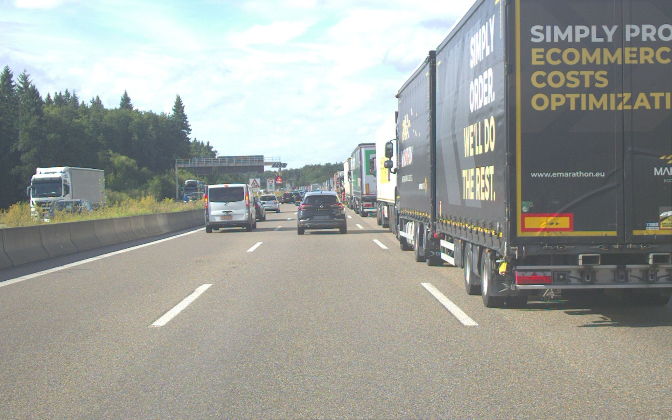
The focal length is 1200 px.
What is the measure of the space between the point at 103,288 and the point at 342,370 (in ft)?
31.6

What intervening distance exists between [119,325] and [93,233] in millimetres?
21088

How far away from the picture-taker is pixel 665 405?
8657 mm

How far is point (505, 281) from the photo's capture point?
14.9 meters

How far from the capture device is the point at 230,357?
36.8ft

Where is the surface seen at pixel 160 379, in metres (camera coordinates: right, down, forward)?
(-1.43, 1.43, 9.93)

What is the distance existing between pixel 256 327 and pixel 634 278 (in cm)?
425

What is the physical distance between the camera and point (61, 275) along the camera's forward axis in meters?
22.6

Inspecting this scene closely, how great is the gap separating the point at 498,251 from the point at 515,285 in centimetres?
52

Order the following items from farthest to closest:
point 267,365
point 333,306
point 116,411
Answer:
point 333,306
point 267,365
point 116,411

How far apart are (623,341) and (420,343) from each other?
83.8 inches

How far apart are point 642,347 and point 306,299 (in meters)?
5.68

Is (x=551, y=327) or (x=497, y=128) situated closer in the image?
(x=551, y=327)

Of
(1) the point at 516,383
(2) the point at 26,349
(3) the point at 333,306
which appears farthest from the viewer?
(3) the point at 333,306

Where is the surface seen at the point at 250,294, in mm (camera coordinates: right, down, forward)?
(-1249, 1318, 17896)

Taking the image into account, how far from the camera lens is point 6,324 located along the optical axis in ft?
46.5

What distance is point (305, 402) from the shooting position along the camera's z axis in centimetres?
875

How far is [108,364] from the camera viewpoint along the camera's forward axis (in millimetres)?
10782

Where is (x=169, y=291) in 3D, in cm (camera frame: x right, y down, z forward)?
(-254, 131, 1849)

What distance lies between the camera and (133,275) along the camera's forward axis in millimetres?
22229

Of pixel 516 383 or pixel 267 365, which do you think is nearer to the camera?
pixel 516 383

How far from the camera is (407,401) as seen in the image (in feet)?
29.0

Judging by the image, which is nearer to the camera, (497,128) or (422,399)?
(422,399)
